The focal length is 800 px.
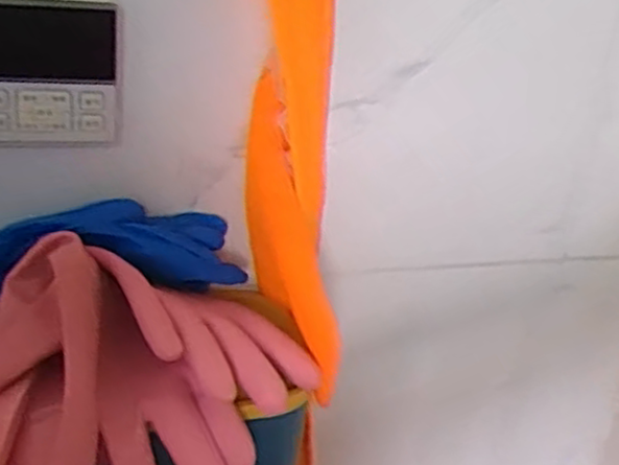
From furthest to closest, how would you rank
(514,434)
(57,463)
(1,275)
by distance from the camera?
(514,434) → (1,275) → (57,463)

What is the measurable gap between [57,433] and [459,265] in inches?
13.80

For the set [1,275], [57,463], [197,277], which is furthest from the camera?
[197,277]

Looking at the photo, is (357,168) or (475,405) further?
(475,405)

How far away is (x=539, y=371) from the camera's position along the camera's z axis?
681 millimetres

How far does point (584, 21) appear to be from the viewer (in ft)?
1.84

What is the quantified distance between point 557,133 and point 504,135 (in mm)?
45

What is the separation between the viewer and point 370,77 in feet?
1.72

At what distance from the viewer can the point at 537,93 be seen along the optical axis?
1.903 feet

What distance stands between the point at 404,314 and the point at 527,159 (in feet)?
0.49

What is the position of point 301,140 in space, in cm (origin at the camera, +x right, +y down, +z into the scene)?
(-0.5, -5.1, 44.9)

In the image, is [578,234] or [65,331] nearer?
[65,331]

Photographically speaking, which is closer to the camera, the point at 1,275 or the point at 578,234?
the point at 1,275

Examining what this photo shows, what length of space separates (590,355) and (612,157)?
6.67 inches

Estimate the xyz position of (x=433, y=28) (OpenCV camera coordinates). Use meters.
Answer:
(0.079, -0.129, 0.515)

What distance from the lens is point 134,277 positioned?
45.3 centimetres

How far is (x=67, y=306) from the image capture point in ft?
1.44

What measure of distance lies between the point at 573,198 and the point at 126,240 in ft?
1.15

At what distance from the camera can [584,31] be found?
56.6 cm

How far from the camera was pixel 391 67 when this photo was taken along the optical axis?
0.53m

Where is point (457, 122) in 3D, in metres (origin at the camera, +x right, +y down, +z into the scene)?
(0.105, -0.077, 0.571)

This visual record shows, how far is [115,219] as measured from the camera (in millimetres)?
488

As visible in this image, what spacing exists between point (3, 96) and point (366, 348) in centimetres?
34.1
